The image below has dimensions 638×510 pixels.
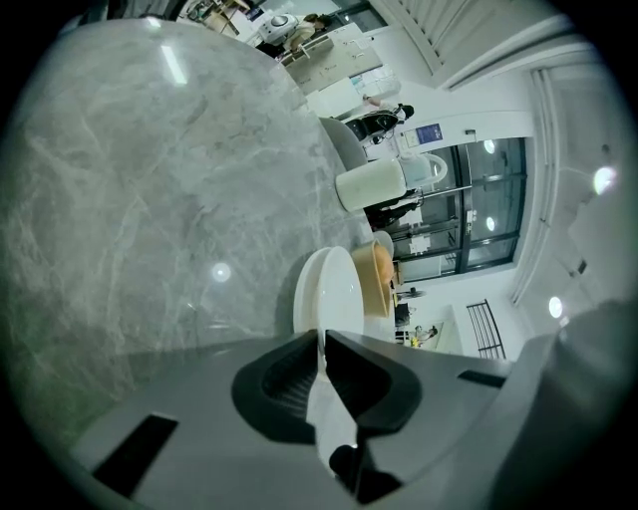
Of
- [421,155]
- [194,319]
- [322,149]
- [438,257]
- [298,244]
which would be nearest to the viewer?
[194,319]

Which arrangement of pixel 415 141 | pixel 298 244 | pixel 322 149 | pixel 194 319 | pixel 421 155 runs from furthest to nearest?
pixel 415 141
pixel 322 149
pixel 421 155
pixel 298 244
pixel 194 319

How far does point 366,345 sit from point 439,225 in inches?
155.20

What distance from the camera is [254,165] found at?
0.11 metres

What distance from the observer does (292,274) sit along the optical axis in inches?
5.20

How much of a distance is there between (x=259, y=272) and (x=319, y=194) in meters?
0.16

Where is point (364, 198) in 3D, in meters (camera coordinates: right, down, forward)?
(0.090, -0.117, 0.281)

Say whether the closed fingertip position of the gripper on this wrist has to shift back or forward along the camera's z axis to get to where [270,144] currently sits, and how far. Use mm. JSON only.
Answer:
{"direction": "forward", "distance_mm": 22}

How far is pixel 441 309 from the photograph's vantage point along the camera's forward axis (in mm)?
3733

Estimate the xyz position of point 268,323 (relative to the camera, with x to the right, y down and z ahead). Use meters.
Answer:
(-0.036, 0.047, 0.099)

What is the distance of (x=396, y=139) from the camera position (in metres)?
1.99

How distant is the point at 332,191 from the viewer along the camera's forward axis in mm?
265

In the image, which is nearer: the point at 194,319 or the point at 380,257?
the point at 194,319

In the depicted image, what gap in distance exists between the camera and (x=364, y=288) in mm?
275

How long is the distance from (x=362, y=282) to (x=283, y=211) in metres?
0.20

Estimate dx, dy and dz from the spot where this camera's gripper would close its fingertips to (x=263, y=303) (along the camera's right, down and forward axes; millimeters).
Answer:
(-47, -21, -10)

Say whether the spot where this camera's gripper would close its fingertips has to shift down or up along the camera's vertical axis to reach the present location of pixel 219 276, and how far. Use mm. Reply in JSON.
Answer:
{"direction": "up", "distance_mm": 42}

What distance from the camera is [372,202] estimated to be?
0.29 m

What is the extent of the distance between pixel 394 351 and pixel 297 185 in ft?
0.58

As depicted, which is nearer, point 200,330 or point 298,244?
point 200,330

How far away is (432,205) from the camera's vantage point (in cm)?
266.0

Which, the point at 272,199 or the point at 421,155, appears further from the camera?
the point at 421,155

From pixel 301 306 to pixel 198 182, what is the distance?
0.374ft

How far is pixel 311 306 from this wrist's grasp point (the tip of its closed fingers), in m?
0.02

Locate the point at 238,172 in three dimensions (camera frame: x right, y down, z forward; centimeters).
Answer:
(-6.0, -6.4, 9.7)

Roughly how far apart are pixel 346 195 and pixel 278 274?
231 mm

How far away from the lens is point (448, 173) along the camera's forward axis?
7.206 feet
